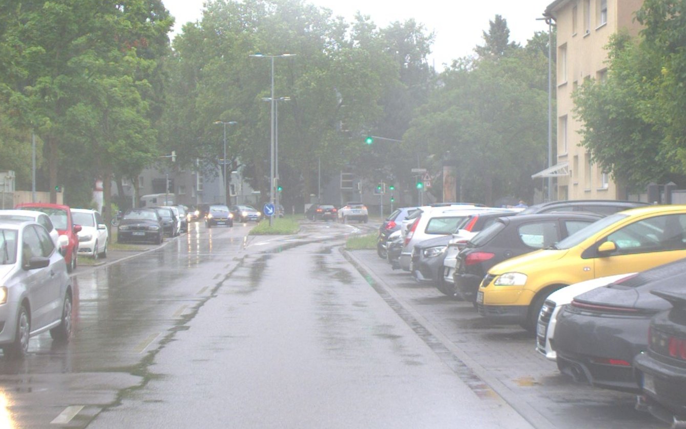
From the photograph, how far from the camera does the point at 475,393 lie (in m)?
14.4

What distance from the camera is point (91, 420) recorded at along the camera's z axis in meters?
12.5

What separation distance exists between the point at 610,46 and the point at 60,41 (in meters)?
20.1

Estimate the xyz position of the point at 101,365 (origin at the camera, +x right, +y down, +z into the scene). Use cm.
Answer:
(-228, 141, 1656)

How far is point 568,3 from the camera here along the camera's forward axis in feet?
215

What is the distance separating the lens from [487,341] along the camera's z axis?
19940mm

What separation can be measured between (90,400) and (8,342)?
415cm

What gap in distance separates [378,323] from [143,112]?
123ft

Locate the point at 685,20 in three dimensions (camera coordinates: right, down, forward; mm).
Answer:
(8646, -4868, 44665)

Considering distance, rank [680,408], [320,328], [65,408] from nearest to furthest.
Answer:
1. [680,408]
2. [65,408]
3. [320,328]

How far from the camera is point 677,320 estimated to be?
35.6 feet

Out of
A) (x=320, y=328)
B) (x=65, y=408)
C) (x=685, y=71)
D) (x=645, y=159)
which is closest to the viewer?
(x=65, y=408)

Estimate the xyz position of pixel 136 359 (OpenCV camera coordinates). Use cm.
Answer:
(-206, 144, 1749)

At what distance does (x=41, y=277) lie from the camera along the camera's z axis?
18003 mm

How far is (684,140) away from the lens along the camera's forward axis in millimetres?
45449

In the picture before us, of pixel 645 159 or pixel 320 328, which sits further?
pixel 645 159

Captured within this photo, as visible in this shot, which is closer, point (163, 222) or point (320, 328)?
point (320, 328)

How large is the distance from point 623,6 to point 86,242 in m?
22.6

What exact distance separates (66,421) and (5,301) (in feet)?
16.9

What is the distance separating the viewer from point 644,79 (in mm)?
51278

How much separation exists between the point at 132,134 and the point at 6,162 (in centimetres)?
1825

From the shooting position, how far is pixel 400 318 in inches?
938

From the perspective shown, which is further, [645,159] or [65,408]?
[645,159]
